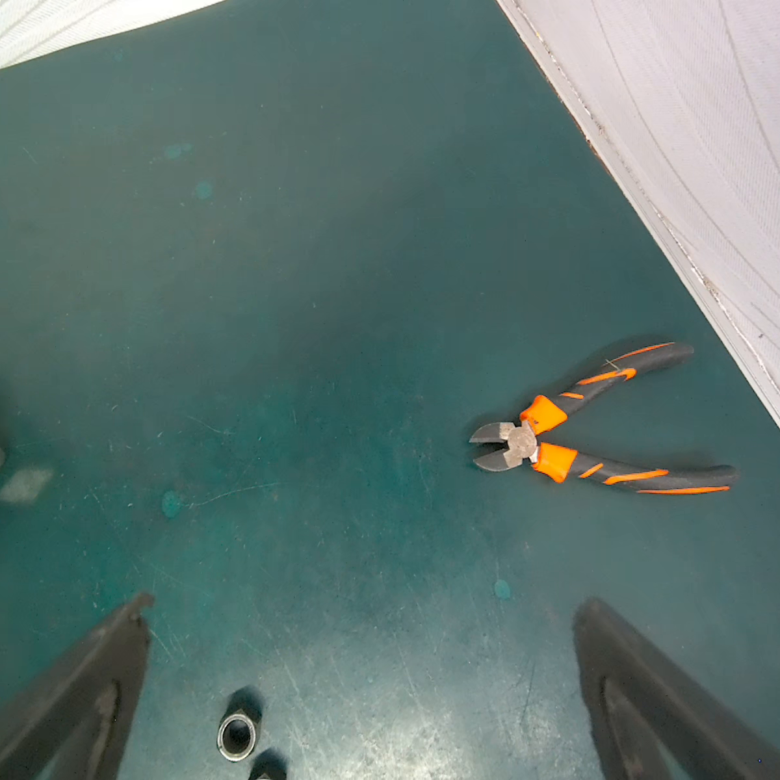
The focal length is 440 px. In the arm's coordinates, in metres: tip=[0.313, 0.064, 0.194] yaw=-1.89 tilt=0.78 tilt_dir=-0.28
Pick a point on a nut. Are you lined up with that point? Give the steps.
Nut: at (236, 735)
Where the gripper would land, going straight down: (367, 562)
Error right in the picture ≈ -0.074 m
Error up in the picture ≈ -0.085 m
Picture right, in the arm's axes = (cos(yaw), sin(yaw)) = (cos(-1.89), sin(-1.89)) = (-0.314, -0.949)
Picture up, in the arm's axes = (-sin(yaw), cos(yaw)) = (0.949, -0.314)
Move = error right × picture right + error up × picture up = -0.074 × (-0.314, -0.949) + (-0.085) × (0.949, -0.314) = (-0.057, 0.097) m
Target = tip + move = (0.313, 0.064) + (-0.057, 0.097) = (0.256, 0.161) m
Length of the move = √((-0.057)² + 0.097²) = 0.113 m
Lined up (within 0.02 m)? 0.113 ≥ 0.02, so no
